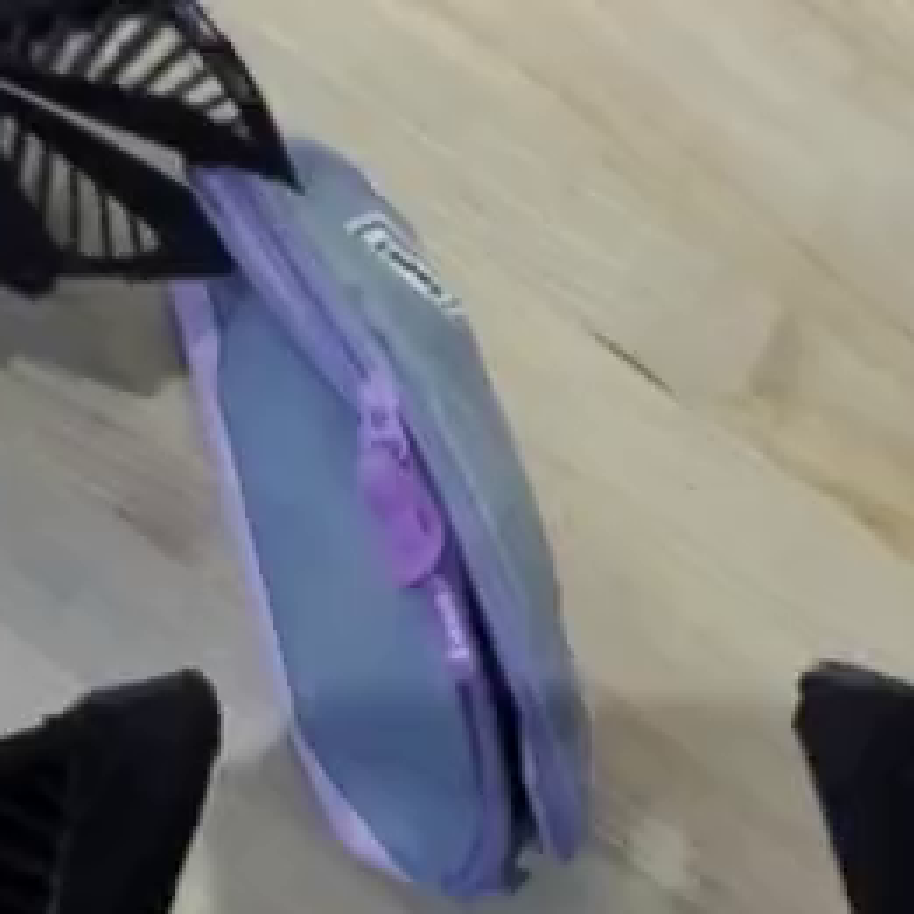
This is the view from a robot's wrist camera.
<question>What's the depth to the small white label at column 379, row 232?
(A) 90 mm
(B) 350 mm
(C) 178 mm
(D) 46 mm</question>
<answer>B</answer>
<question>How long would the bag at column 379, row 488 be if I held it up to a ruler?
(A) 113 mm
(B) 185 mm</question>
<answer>B</answer>
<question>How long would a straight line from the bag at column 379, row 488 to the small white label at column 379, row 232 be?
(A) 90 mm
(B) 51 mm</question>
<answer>A</answer>
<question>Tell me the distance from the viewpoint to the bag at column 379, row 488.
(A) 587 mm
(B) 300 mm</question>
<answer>B</answer>
